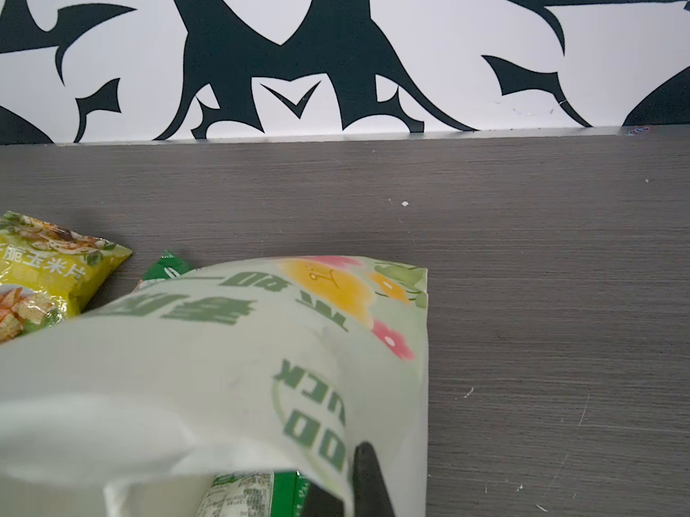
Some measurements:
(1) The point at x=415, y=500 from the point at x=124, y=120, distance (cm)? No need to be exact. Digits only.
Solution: 65
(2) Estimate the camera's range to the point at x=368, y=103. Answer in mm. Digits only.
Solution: 495
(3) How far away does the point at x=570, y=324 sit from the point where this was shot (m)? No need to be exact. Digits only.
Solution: 0.33
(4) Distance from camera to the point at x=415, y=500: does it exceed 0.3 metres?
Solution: Nope
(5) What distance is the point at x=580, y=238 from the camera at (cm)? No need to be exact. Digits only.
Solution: 37
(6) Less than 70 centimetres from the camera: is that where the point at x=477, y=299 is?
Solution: Yep
